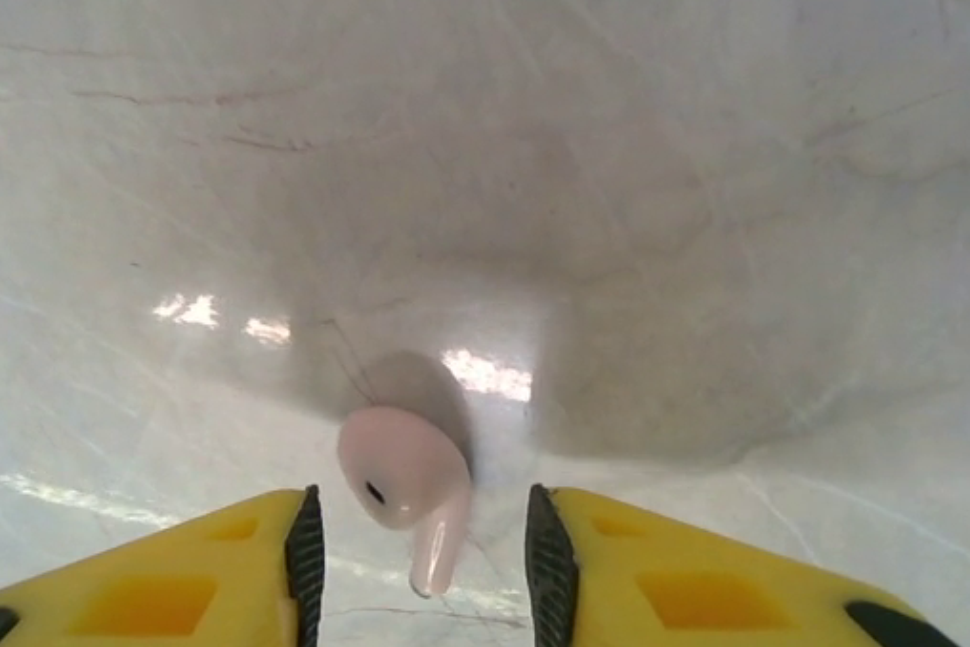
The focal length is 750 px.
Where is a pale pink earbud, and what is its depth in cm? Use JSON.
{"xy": [405, 470], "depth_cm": 9.6}
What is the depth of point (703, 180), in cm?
8.4
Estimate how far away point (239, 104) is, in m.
0.088
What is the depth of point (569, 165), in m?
0.085
